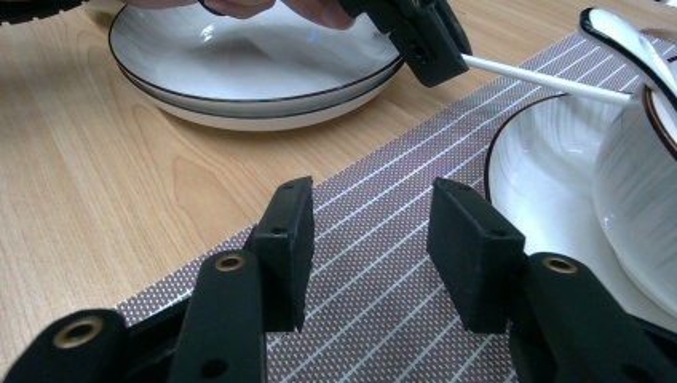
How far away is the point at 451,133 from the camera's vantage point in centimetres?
20.8

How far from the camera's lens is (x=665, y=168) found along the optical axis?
3.73 inches

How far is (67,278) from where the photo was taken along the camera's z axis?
14.2cm

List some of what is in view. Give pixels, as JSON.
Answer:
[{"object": "handle", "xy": [551, 80]}]

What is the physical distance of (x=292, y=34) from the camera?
0.257m

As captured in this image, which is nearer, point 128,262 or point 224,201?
point 128,262

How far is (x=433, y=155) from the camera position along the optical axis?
0.195 meters

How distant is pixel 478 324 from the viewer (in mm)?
78

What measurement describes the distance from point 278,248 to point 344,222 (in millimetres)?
93

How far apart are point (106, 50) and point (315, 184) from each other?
203mm

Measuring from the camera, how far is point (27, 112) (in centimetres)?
20.7

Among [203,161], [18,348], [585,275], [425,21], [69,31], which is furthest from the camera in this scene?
[69,31]

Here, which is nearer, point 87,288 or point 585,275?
point 585,275

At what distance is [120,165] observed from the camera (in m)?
0.183

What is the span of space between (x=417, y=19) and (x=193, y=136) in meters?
0.135

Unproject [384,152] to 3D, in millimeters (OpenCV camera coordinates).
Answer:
(26, -22, 196)

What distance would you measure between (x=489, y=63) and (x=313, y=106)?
0.094m

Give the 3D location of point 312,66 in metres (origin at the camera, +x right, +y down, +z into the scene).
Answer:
(-0.017, -0.084, 0.234)
